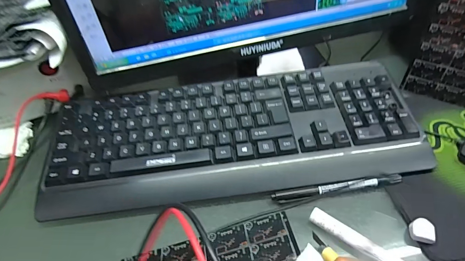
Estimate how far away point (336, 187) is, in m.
0.32
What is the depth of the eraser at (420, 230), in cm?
28.9
